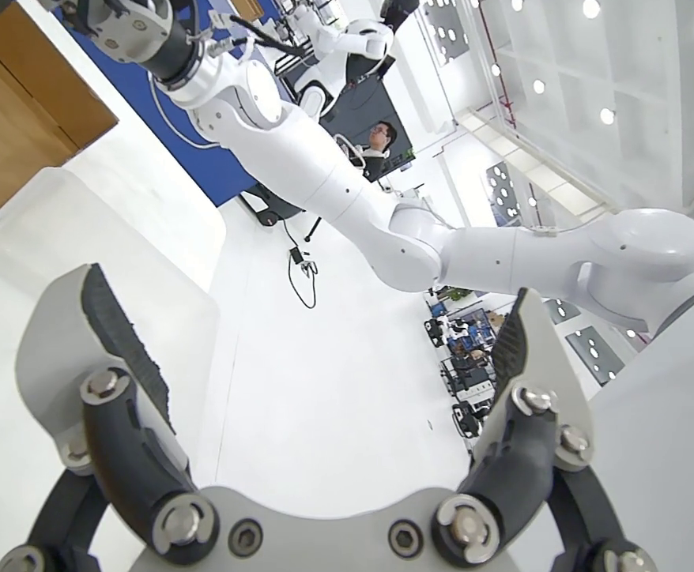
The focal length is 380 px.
Could you estimate how far the point at x=622, y=416 is from the camera in m? A rough figure will do.
Answer:
0.3 metres.
Could you estimate how far the point at x=256, y=248 is from the camera in m? A rough figure will do.
Answer:
2.5 metres.
Could you estimate how far the point at x=459, y=95 is from the camera in m? A rough figure will do.
Answer:
6.0 metres.
Could you estimate how far the point at x=250, y=282 is from the camera in m? A rough figure will do.
Answer:
2.2 metres.
